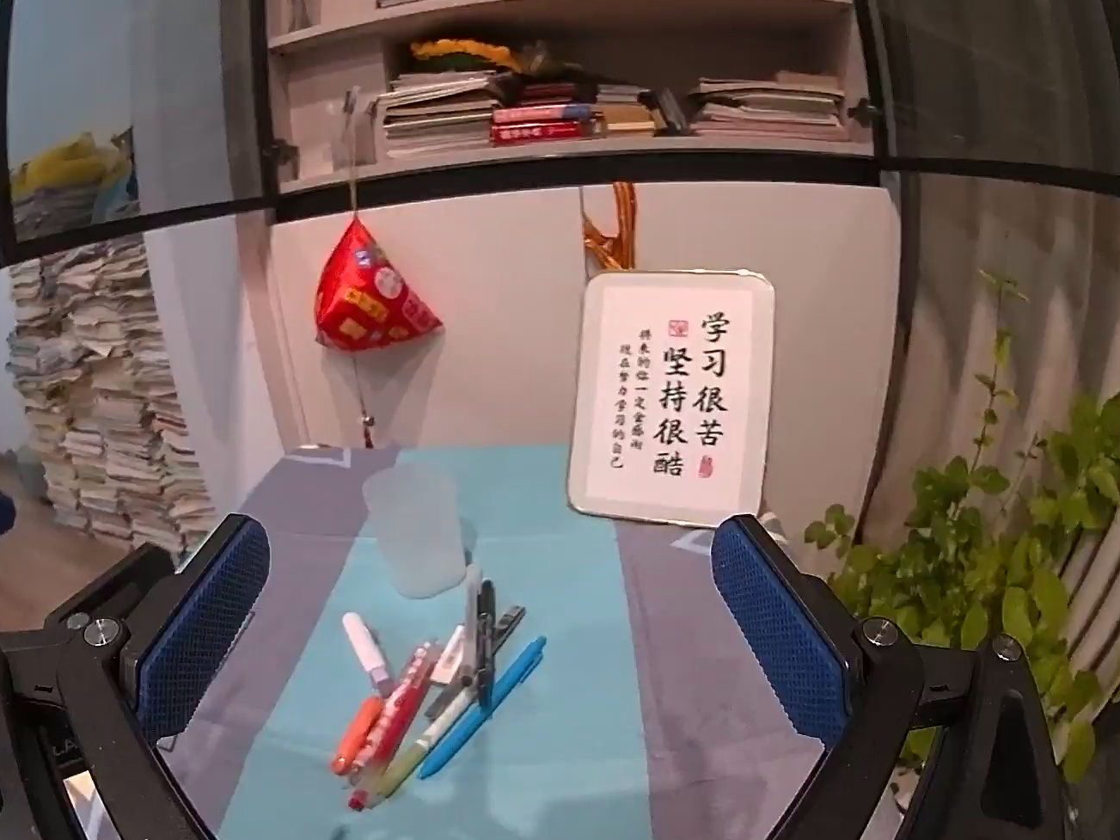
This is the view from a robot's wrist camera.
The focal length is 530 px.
[request] As the camera sees it, on which side, left or right, is the white framed calligraphy sign at x=675, y=356 free to be touched without a sideways swipe also catching the frosted plastic cup at x=412, y=499?
[A] left [B] right
[reply] [B] right
[request] If the robot must leave behind whichever item appears nearer the bottom of the photo, which of the white framed calligraphy sign at x=675, y=356 or the blue pen at x=531, y=655 does it take?
[A] the white framed calligraphy sign [B] the blue pen
[reply] [A] the white framed calligraphy sign
[request] If I exchange the positions of the white framed calligraphy sign at x=675, y=356 and the frosted plastic cup at x=412, y=499, which way does the white framed calligraphy sign at x=675, y=356 travel in this photo, right or left?
[A] left [B] right
[reply] [A] left
[request] Suppose the length of the white framed calligraphy sign at x=675, y=356 minus the length of the frosted plastic cup at x=412, y=499 came out above zero. Must something have gone wrong?
[A] yes [B] no
[reply] [B] no
